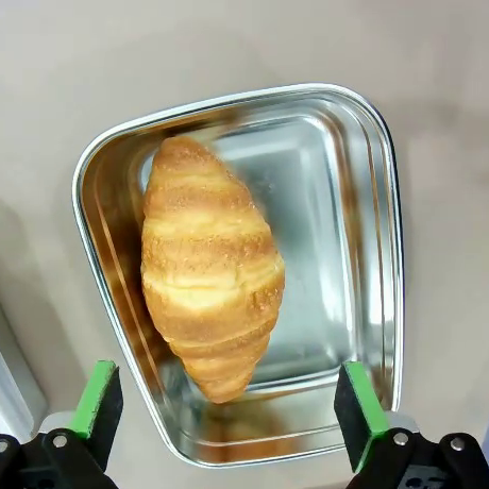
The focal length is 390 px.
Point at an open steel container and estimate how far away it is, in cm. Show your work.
Location: (355, 213)
Edges: (105, 308), (402, 250)
Size in the image = √((402 - 105)² + (308 - 250)²) = 303 px
Actual size ≈ 13.1 cm
Distance = focal length · actual size / size in the image = 390 · 13.1 / 303 = 16.9 cm
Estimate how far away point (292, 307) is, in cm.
22.3
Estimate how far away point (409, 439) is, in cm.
8.6
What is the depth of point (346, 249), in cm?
20.3
